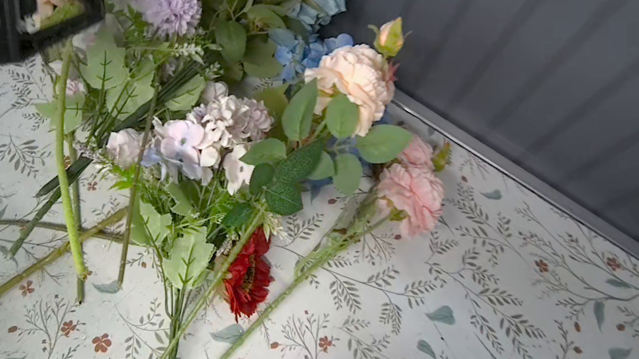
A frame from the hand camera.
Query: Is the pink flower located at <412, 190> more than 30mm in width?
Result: Yes
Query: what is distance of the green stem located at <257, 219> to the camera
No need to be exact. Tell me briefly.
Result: Roughly 351mm from the viewpoint.
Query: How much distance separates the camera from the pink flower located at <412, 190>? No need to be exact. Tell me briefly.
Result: Depth: 398mm.
